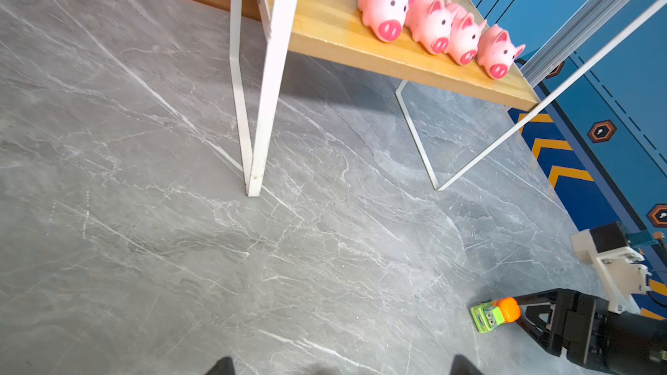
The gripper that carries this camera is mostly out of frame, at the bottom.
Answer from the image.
The vertical component of the pink pig located at column 497, row 51's offset from the gripper axis, in the wrist image, is 4 in up.
The approach-axis offset between the TCP and the pink pig located at column 497, row 51 is 8 in.
The left/right gap between the gripper fingers and the pink pig located at column 497, row 51 measures 5 in right.
